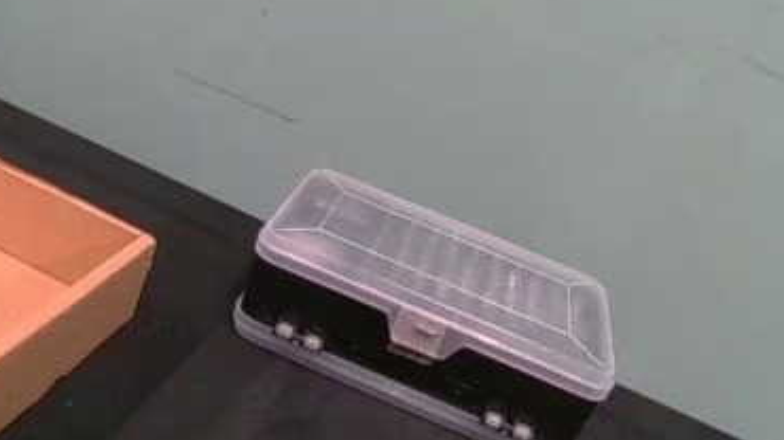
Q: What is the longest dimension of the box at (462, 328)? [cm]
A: 15.1 cm.
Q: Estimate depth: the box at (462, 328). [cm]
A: 33.6 cm.
